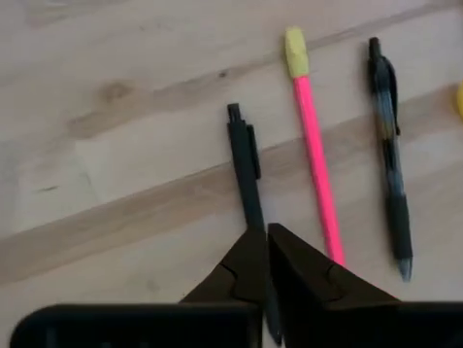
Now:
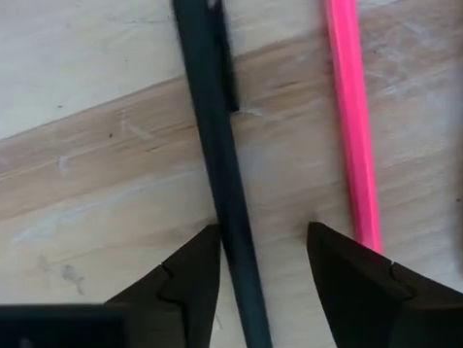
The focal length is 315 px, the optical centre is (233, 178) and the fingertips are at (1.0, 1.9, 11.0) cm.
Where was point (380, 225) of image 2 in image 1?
[340, 240]
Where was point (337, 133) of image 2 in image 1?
[312, 188]
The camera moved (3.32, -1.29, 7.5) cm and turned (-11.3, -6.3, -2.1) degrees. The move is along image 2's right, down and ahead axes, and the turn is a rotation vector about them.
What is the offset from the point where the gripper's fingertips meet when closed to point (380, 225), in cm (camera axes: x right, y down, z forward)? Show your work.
In image 1: (340, 240)
Lens distortion: small
Corrected for the turn = (340, 240) rotated by (11.3, 6.3, 2.1) degrees = (376, 183)
Parallax in y = 183 − 225 = -42 px
Pixels from centre = 183 − 178 = 5 px
Depth = (focal length × move down − pixels from centre × move ahead) / parallax = (315 × (-1.29) − 5 × 7.5) / (-42) = (-406.35 − 37.5) / (-42) = -443.85 / (-42) = 10.6 cm
Right of the camera = (x − centre x) × depth / focal length = (380 − 233) × 10.6 / 315 = 4.9 cm
Down from the camera = (y − centre y) × depth / focal length = (225 − 178) × 10.6 / 315 = 1.6 cm
Offset = (right, down, depth) − fingertips = (4.9, 1.6, 10.6) − (1.0, 1.9, 11.0) = (3.9, -0.3, -0.4) cm
Would the fingertips close on that exact spot? maybe
